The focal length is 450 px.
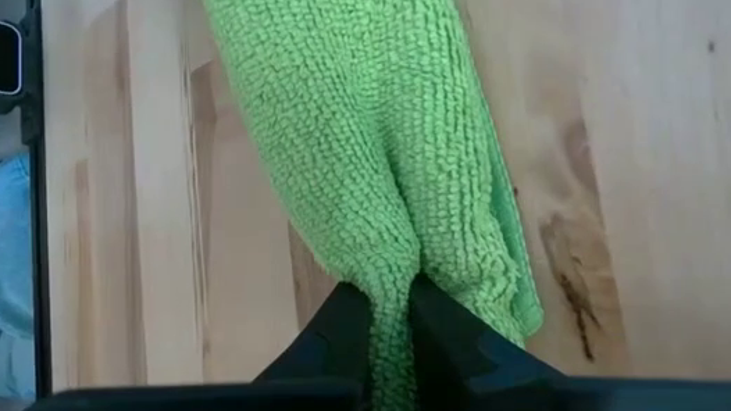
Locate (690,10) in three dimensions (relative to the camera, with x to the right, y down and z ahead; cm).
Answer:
(5.7, -3.5, 8.3)

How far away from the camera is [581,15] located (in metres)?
0.093

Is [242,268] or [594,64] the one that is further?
[242,268]

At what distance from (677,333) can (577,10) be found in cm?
6.5

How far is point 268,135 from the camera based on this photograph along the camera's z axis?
108mm

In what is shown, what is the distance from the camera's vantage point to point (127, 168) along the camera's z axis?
18.4 cm

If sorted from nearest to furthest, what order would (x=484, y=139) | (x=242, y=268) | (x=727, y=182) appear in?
(x=727, y=182) → (x=484, y=139) → (x=242, y=268)

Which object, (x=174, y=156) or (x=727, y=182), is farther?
(x=174, y=156)

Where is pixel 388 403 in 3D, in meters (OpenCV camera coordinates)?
(0.004, 0.036, 0.082)

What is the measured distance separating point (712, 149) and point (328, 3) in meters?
0.086

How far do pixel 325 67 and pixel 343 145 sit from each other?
2.0 cm

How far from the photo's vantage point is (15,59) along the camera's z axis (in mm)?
241

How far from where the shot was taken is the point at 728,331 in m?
0.077

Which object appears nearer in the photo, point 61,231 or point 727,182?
point 727,182

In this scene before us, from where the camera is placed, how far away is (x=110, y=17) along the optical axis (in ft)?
0.661

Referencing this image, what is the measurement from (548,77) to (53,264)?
23.8 cm

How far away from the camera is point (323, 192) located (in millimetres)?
101

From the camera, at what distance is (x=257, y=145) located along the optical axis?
0.360ft

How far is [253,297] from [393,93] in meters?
0.075

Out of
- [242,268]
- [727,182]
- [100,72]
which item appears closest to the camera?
[727,182]

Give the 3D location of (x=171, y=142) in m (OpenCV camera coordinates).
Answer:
(-0.073, -0.024, 0.167)

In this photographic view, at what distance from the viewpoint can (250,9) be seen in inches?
4.45

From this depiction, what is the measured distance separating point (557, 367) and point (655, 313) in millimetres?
21
